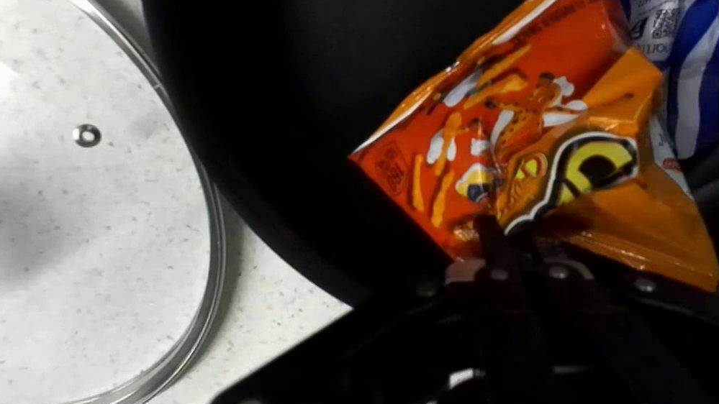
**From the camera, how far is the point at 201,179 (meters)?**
0.255 meters

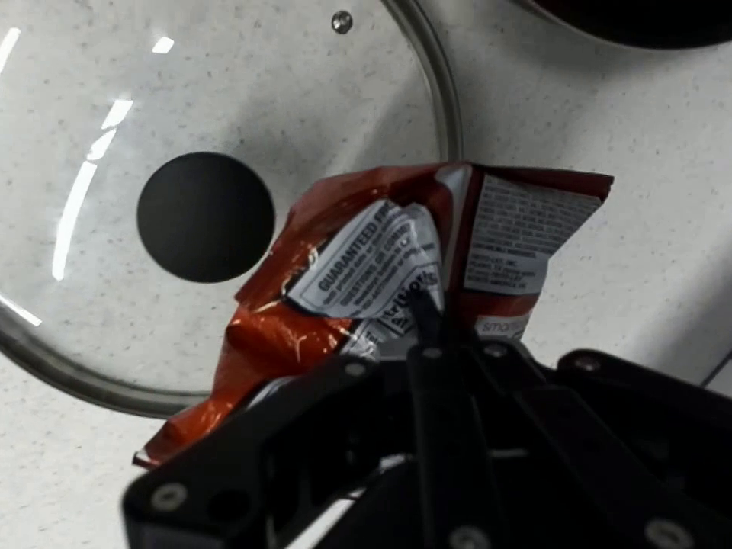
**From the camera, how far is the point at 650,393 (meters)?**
0.113 meters

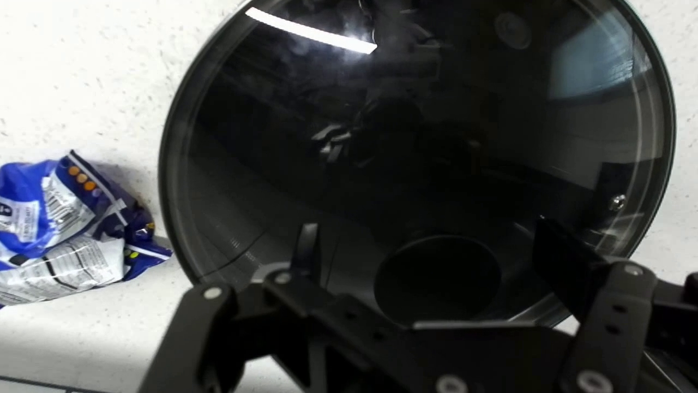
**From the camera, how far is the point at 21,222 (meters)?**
0.240 meters

